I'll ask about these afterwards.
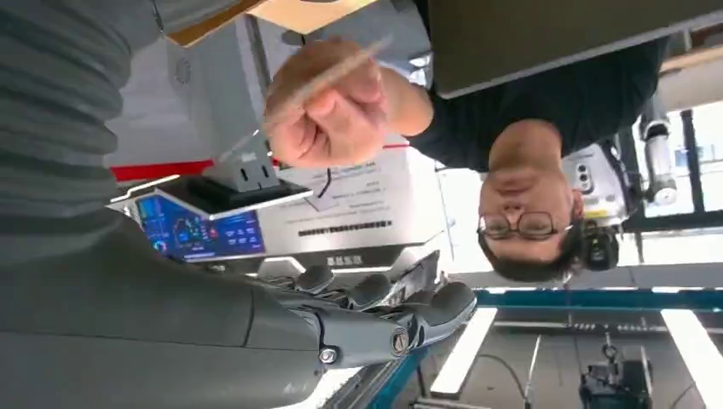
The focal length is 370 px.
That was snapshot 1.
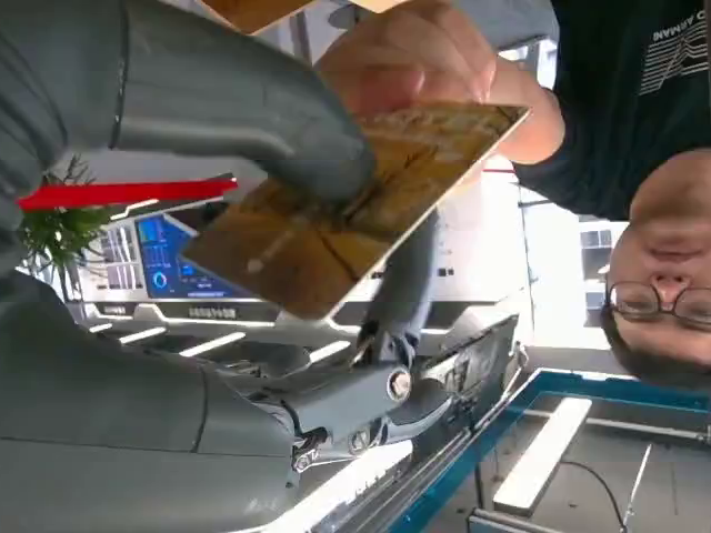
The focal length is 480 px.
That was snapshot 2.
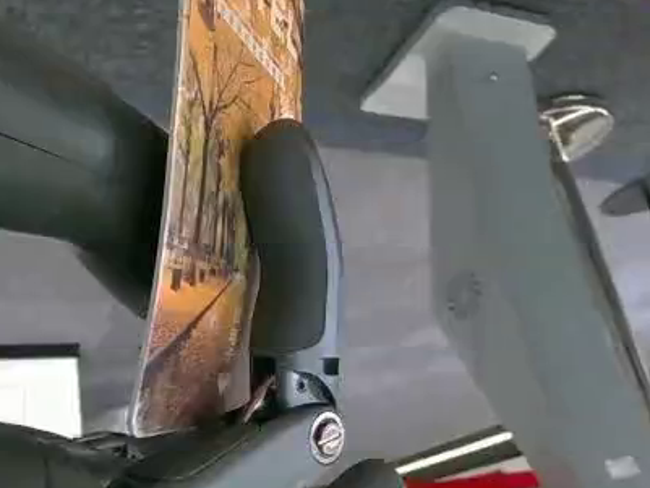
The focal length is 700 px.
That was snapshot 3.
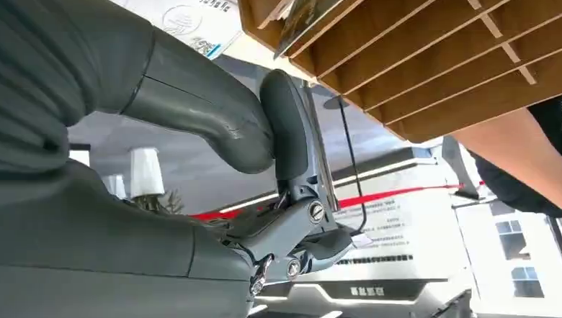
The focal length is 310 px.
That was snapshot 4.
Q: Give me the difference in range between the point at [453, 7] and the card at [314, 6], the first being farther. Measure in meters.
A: approx. 0.04 meters
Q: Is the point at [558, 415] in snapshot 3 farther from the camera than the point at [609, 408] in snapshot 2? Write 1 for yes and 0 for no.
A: 0
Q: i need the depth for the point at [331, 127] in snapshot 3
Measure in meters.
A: approx. 1.57 meters
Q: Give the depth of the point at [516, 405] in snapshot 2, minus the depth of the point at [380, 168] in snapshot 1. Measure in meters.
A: -1.13 meters
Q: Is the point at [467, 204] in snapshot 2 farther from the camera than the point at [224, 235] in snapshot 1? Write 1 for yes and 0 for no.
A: 0
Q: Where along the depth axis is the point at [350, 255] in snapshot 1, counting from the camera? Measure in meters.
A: approx. 5.37 meters
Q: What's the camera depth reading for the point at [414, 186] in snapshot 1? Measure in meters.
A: approx. 4.99 meters
